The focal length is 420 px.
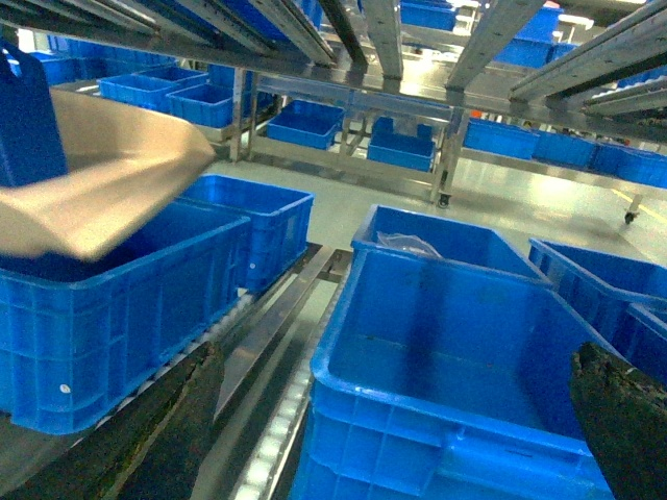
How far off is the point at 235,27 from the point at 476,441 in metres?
0.805

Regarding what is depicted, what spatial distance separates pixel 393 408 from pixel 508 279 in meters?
0.453

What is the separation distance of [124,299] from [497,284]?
0.544 meters

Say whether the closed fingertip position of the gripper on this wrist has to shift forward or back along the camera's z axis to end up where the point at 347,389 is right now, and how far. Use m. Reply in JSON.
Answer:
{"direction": "forward", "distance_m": 0.198}

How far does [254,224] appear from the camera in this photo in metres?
0.791

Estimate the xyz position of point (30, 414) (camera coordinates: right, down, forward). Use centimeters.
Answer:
(-31.2, 15.7, 40.7)

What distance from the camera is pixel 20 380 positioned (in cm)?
39.6

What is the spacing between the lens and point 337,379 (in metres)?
0.310

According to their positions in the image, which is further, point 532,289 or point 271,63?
point 271,63

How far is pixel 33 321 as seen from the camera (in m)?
0.366

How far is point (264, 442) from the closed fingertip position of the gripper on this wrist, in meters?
0.432

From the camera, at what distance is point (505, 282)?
0.678 metres

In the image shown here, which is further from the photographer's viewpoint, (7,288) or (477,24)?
(477,24)

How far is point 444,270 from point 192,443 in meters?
0.638

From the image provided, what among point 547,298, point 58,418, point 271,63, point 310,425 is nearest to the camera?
point 310,425

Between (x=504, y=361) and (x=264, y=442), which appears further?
(x=504, y=361)

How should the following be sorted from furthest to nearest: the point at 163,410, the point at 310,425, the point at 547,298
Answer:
1. the point at 547,298
2. the point at 310,425
3. the point at 163,410

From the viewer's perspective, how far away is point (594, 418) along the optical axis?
84 millimetres

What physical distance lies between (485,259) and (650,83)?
488 mm

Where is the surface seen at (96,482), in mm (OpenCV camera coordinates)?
(-36, 33, 60)

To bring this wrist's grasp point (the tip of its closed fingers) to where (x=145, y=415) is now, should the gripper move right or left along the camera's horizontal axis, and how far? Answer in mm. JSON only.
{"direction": "left", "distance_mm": 44}

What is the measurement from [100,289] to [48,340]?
62mm

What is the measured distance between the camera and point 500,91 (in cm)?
93.2

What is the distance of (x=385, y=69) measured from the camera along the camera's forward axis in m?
0.857

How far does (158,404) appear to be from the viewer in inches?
2.95

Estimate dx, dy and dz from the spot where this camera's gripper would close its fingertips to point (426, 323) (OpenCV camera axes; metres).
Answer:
(0.135, 0.092, 0.616)

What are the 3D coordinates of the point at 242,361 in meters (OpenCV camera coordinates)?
(-0.147, 0.152, 0.599)
